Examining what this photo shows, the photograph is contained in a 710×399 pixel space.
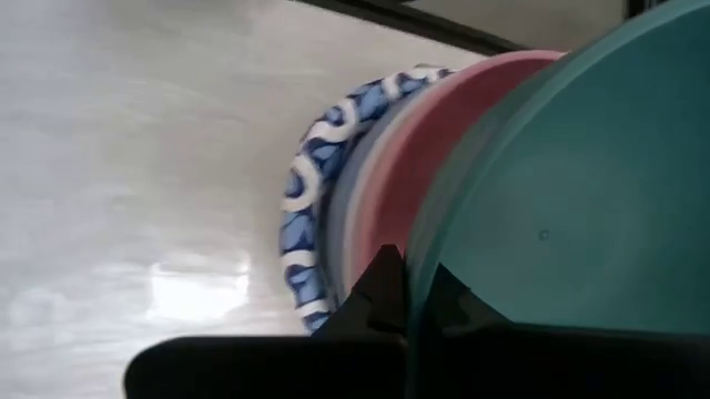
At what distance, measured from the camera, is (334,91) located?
0.230m

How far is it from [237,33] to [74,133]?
9.9 centimetres

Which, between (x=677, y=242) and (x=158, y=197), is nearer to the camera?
(x=677, y=242)

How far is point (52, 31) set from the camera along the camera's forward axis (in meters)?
0.168

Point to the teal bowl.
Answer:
[556, 211]

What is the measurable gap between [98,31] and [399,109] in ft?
0.506

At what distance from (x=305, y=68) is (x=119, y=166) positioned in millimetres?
118

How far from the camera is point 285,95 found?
0.715ft

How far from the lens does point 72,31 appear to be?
17.1 centimetres

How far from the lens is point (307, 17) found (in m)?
0.219

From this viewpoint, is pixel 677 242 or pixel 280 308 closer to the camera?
pixel 677 242

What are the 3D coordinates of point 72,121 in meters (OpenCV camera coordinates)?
(-0.143, -0.040, 0.176)

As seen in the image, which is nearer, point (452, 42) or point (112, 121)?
point (112, 121)

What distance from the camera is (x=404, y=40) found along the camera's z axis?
0.248 m

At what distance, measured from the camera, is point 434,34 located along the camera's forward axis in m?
0.258

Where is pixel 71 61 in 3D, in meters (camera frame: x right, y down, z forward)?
(-0.140, -0.068, 0.172)

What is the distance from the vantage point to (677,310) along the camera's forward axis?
134 mm

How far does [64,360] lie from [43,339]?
0.051 ft
